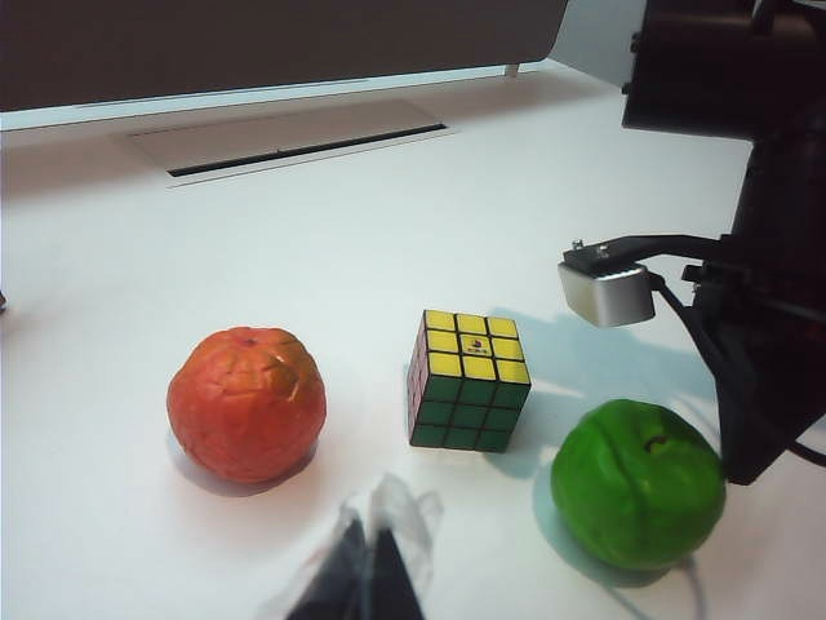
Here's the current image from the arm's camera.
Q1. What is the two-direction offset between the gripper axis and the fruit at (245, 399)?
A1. Move 7.1 centimeters to the left and 8.1 centimeters down.

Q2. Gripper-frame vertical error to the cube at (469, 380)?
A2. The gripper's vertical error to the cube at (469, 380), expressed in its own frame, is 10.3 centimeters down.

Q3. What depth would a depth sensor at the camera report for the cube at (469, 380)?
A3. Roughly 31.0 centimeters.

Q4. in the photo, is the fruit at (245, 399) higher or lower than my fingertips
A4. In the photo, the fruit at (245, 399) appears higher than the fingertips.

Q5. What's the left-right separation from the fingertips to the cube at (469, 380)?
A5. My estimate is 3.1 centimeters to the right.

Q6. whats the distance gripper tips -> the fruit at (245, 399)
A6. Distance is 17.9 centimeters.

